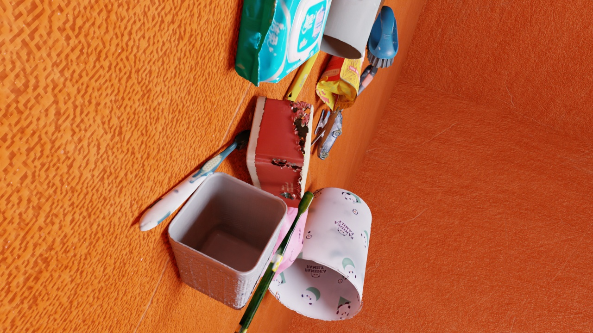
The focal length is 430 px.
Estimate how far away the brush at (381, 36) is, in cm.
78.9
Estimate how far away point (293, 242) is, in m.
0.734
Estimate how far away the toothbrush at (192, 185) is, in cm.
40.4
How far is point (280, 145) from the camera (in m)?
0.485
